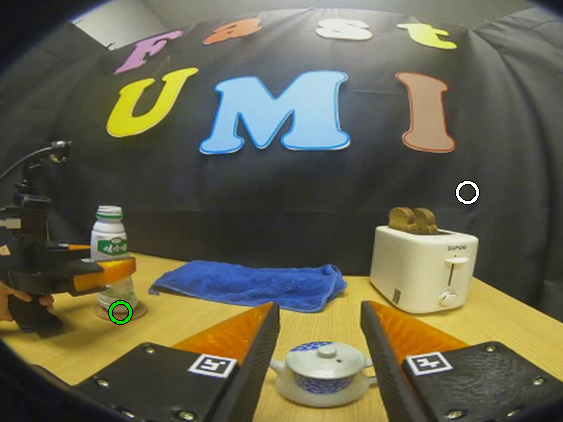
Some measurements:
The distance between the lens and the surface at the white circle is 494mm.
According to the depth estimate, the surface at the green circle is 281mm from the camera.
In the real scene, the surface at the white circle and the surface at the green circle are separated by 841mm, point to point.
